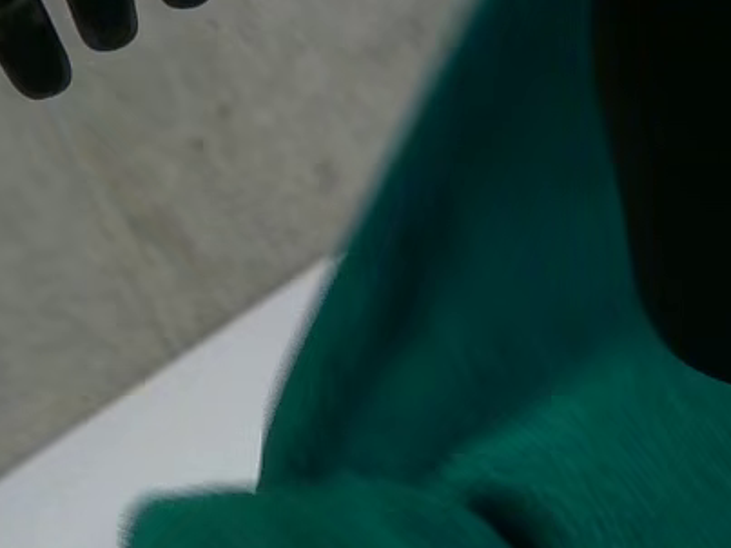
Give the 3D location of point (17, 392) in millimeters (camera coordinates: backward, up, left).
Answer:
(-520, -89, 261)

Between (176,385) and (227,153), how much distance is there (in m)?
0.214

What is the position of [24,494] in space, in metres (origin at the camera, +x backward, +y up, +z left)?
(-0.466, -0.148, 0.229)

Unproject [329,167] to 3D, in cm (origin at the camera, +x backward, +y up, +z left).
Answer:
(-69.8, 10.5, 3.6)

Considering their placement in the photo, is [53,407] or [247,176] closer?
[53,407]

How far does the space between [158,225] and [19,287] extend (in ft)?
0.400

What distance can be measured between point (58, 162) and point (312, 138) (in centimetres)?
24.4

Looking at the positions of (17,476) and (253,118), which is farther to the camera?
(253,118)

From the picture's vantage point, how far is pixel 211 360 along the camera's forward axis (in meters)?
0.560

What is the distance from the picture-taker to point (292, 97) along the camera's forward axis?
67.1 cm

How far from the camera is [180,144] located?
59.9 cm

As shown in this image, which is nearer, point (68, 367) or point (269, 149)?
point (68, 367)

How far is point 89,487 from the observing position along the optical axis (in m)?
0.435

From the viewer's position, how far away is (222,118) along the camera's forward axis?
624 mm

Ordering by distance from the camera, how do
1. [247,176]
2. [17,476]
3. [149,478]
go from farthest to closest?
[247,176]
[17,476]
[149,478]

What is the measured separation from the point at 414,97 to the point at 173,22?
11.03 inches

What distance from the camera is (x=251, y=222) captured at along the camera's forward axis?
644 mm

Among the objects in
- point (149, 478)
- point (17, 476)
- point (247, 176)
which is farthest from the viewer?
point (247, 176)

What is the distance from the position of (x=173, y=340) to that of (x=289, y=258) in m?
0.136

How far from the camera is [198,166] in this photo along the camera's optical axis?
61.1 centimetres

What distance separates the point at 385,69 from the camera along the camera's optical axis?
74.2 cm

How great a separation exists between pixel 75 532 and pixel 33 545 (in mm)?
30

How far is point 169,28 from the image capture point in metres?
0.591
